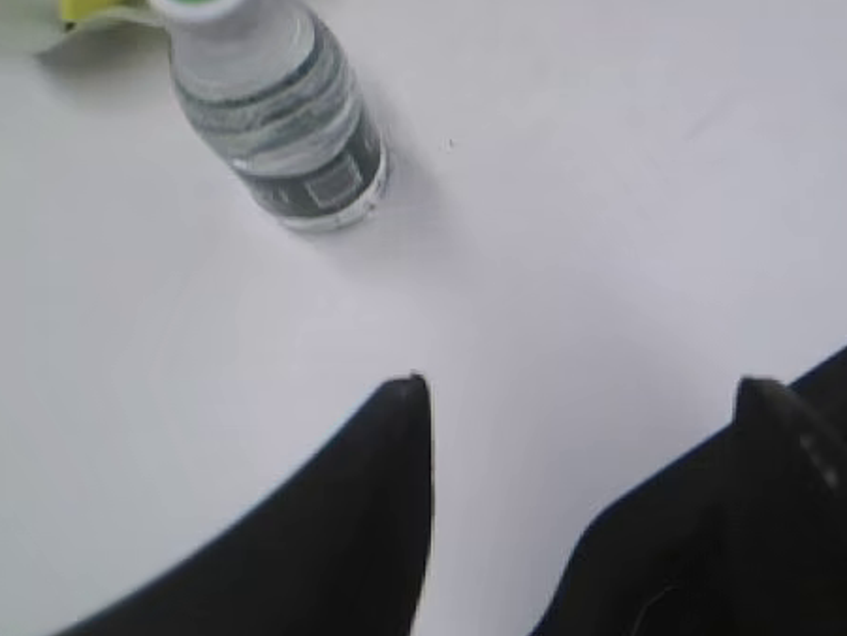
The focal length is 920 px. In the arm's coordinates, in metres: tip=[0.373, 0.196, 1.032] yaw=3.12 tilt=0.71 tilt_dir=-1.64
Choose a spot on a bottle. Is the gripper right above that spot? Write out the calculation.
Bottle: pixel (268, 89)
Going straight down, the gripper lands at: (539, 506)
Offset right in the picture ≈ -0.092 m
Offset up in the picture ≈ 0.124 m
Picture right, in the arm's axes = (cos(yaw), sin(yaw)) = (cos(3.12), sin(3.12)) = (-1.000, 0.022)
Picture up, in the arm's axes = (-sin(yaw), cos(yaw)) = (-0.022, -1.000)
Move = offset right × picture right + offset up × picture up = -0.092 × (-1.000, 0.022) + 0.124 × (-0.022, -1.000) = (0.089, -0.126) m
Target = tip + move = (0.373, 0.196) + (0.089, -0.126) = (0.462, 0.070) m
Distance to move = √(0.089² + (-0.126)²) = 0.154 m
Lined up (within 0.02 m)? 0.154 ≥ 0.02, so no
